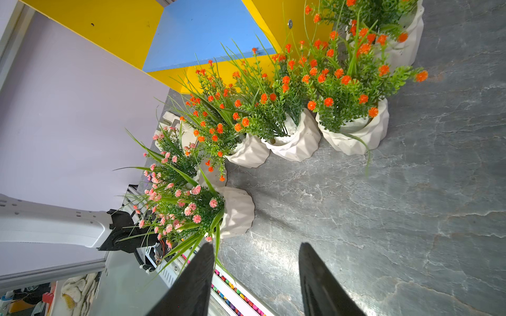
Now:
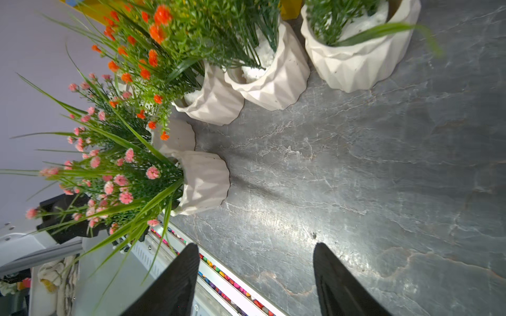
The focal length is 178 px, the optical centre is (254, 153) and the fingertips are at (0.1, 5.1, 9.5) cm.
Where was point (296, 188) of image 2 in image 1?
[309, 223]
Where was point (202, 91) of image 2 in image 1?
[243, 146]
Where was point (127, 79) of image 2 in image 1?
[201, 140]
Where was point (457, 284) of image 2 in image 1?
[432, 308]
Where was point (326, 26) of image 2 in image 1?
[331, 120]
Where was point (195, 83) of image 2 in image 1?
[239, 140]
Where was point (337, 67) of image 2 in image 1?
[339, 142]
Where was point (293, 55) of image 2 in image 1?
[310, 130]
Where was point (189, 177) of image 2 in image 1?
[228, 208]
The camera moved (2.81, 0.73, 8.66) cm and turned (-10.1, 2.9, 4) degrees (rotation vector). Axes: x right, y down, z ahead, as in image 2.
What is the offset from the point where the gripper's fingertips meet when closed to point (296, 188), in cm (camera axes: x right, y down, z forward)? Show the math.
Same point in image 1: (309, 223)
Lens distortion: small
Without the rotation = (309, 223) rotated by (10.1, -2.9, -4) degrees = (300, 185)
Disparity in x = 300 - 296 = 4 px, too small to triangulate
Depth ≈ 23.5 cm
Right of the camera ≈ 5.6 cm
Down from the camera ≈ 4.3 cm
Offset = (right, down, depth) - fingertips = (5.6, 4.3, 23.5) - (0.1, 5.1, 9.5) = (5.5, -0.8, 14.0) cm
Is that point where the fingertips would close? no
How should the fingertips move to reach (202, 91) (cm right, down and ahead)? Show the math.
Same point in image 1: (243, 146)
Lens distortion: small
Without the rotation = (243, 146) rotated by (10.1, -2.9, -4) degrees = (232, 115)
Disparity in x = 232 - 202 = 30 px
Pixels from centre = 232 - 254 = -22 px
Depth = (focal length × move right - pixels from centre × move ahead) / disparity = (178 × 2.81 - (-22) × 8.66) / 30 = (500.18 - (-190.52)) / 30 = 690.7 / 30 = 23.0 cm
Right of the camera ≈ -6.8 cm
Down from the camera ≈ -7.5 cm
Offset = (right, down, depth) - fingertips = (-6.8, -7.5, 23.0) - (0.1, 5.1, 9.5) = (-6.9, -12.6, 13.5) cm
Is that point where the fingertips would close? no
